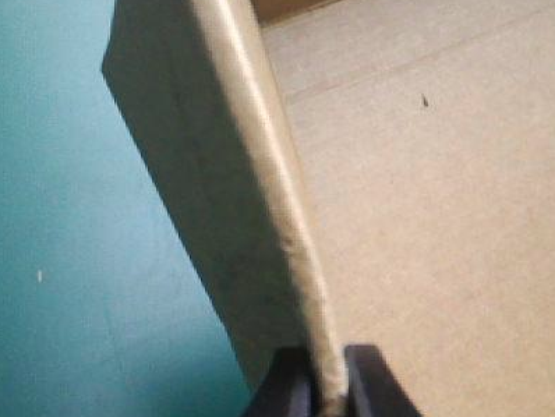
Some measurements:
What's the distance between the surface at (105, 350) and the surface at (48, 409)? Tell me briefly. Just about 1.6 inches.
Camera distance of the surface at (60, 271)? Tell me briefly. It's about 16.3 inches away.
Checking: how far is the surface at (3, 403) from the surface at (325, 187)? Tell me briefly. The distance is about 10.7 inches.
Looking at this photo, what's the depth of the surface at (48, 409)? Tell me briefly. I'd say 15.0 inches.
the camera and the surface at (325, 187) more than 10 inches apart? Nope.
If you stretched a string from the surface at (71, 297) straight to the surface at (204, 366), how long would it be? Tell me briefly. About 3.4 inches.
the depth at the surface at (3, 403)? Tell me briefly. 14.9 inches, roughly.
